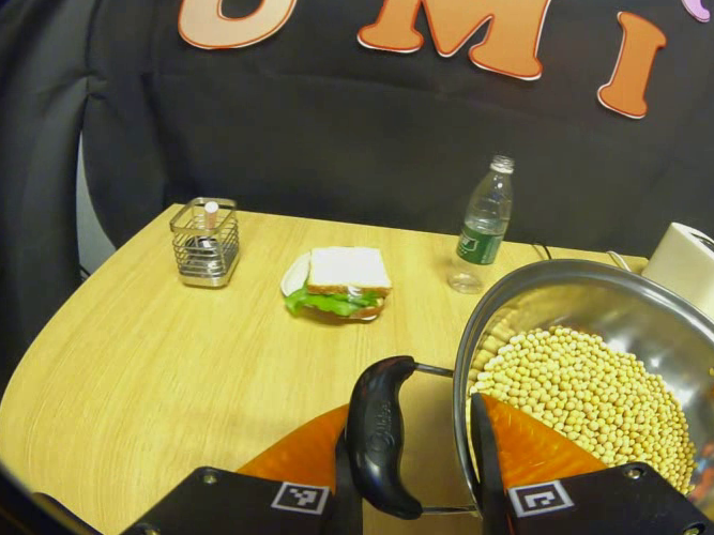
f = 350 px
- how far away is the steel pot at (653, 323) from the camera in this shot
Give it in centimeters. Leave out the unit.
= 20.5
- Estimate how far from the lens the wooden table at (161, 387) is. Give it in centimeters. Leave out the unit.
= 29.2
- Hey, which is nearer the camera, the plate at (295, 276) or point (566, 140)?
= plate at (295, 276)
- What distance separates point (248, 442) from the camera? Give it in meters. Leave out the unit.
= 0.265
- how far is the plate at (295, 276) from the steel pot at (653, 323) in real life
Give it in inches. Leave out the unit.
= 16.9
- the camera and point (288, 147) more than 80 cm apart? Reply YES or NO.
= NO
